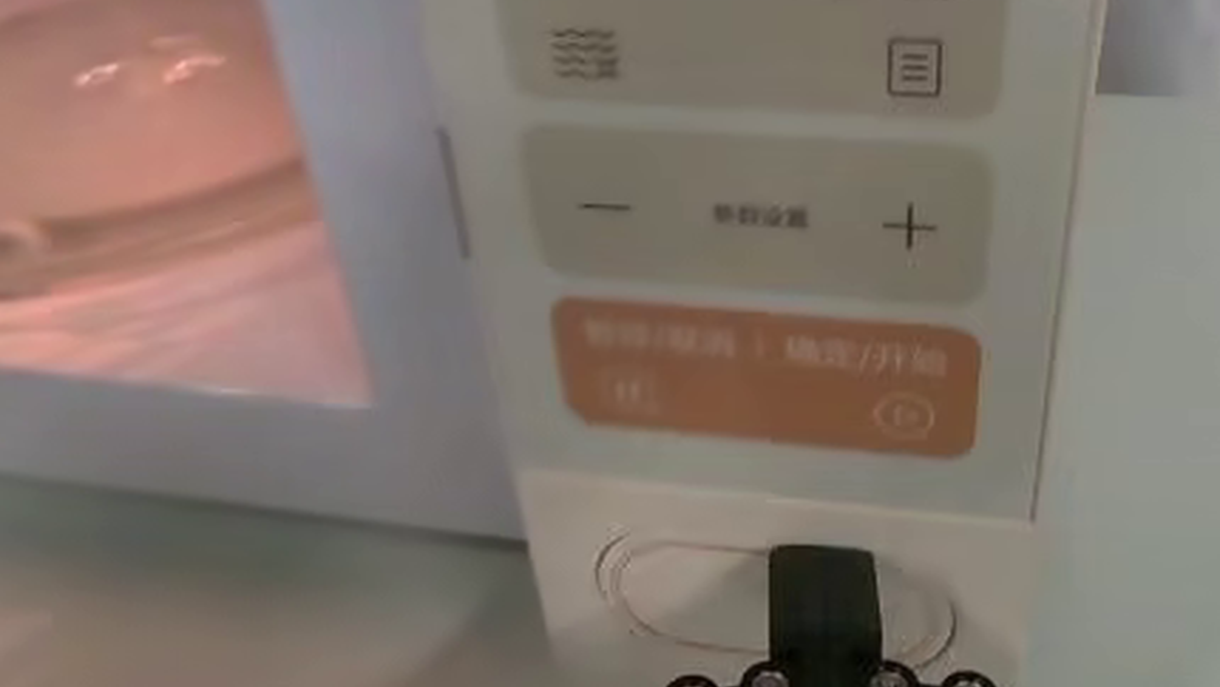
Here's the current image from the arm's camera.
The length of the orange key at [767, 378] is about 5.8 centimeters.
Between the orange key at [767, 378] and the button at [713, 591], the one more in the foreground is the orange key.
